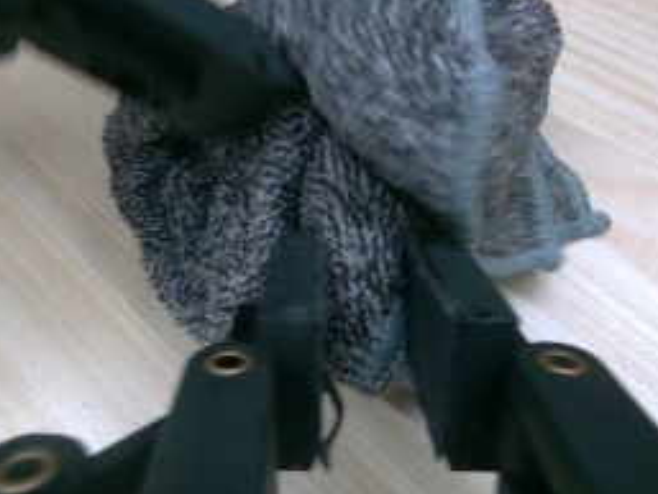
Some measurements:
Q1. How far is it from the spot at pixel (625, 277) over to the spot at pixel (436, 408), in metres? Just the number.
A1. 0.10

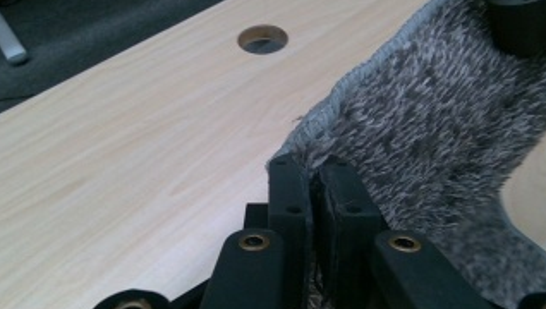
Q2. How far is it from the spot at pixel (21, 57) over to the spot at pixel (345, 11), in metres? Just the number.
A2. 1.38

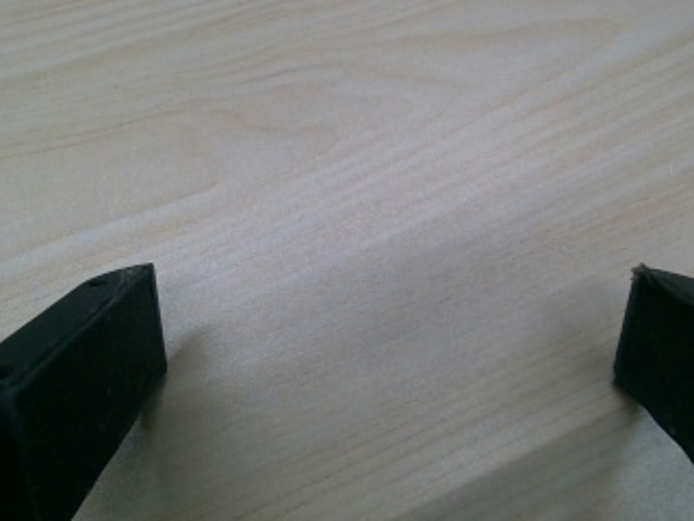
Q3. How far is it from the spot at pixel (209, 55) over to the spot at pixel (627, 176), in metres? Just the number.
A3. 0.12

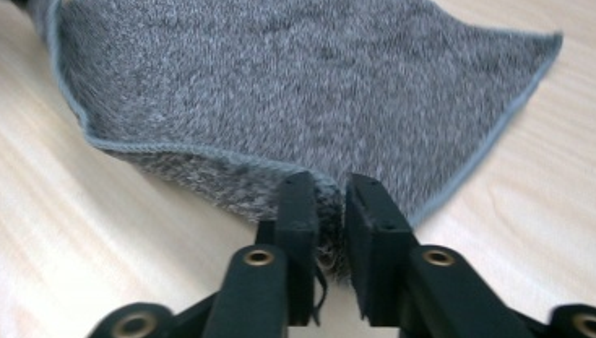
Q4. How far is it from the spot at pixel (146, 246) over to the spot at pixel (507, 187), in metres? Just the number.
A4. 0.19

